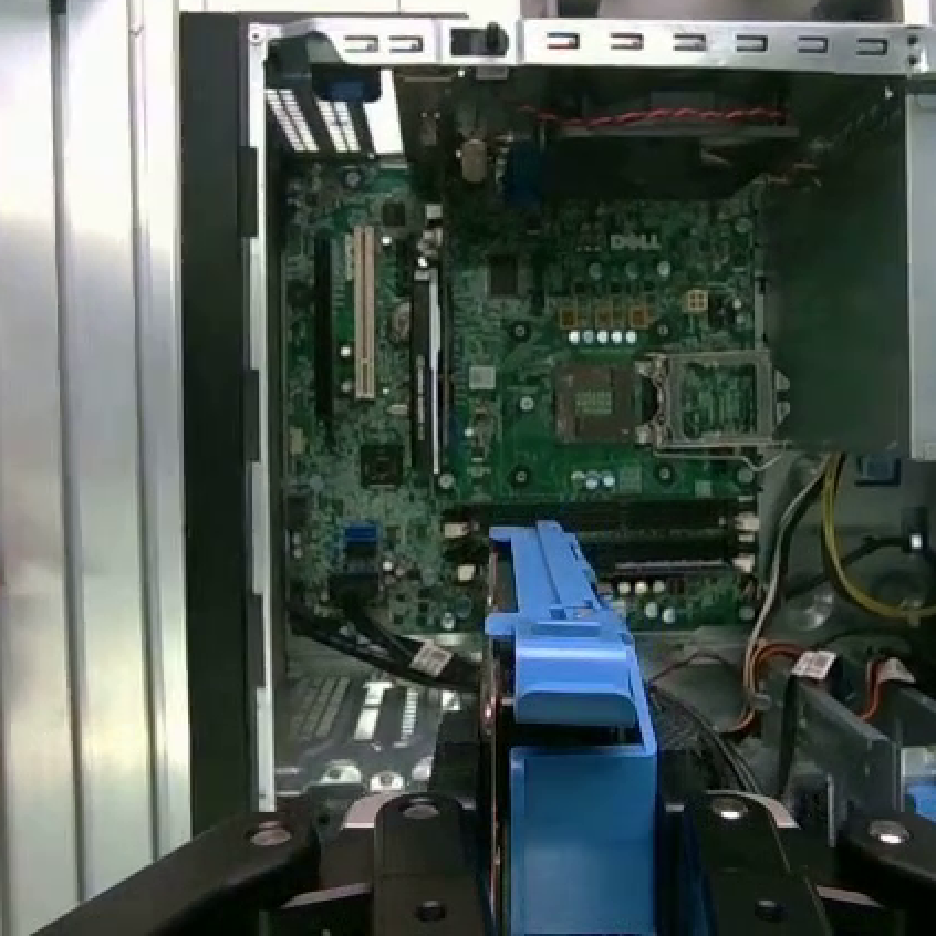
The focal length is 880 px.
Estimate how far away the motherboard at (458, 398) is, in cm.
44.5
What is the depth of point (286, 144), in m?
0.423
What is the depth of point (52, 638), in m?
0.459
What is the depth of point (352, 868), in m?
0.108
